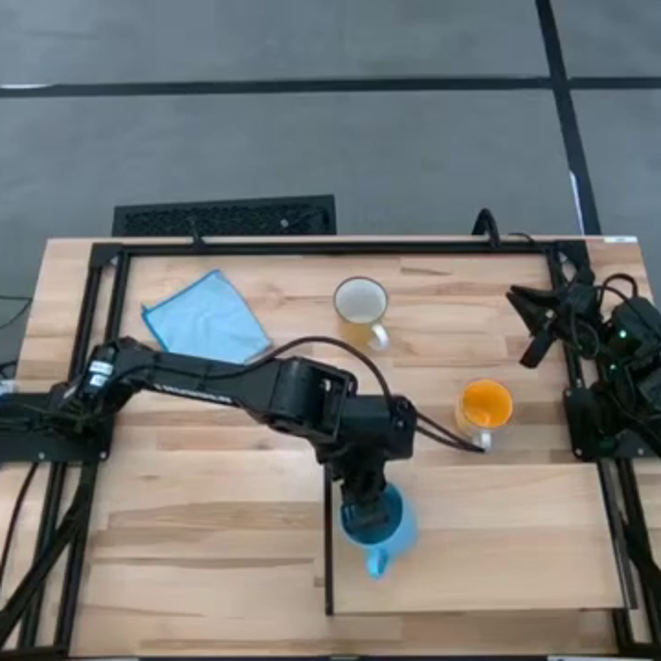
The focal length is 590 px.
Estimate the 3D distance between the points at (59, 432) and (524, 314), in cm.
75.6
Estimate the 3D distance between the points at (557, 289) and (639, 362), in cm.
16.5
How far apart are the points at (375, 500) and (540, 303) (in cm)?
47.4
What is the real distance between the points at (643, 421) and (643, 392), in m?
0.076
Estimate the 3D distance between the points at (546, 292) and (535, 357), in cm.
11.8
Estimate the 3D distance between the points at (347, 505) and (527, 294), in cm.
48.5
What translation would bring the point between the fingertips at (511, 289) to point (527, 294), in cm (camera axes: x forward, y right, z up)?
-0.2, 2.7, -0.9
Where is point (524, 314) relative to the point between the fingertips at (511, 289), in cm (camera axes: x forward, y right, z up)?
-1.2, 1.7, -4.2
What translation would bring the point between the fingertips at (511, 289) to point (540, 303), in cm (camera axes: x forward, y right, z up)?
0.0, 4.8, -2.4
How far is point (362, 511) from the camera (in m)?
0.670
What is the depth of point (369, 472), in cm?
71.7
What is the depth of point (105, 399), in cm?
66.8
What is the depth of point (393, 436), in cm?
60.5
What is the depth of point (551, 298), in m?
0.934
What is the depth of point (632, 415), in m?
0.894
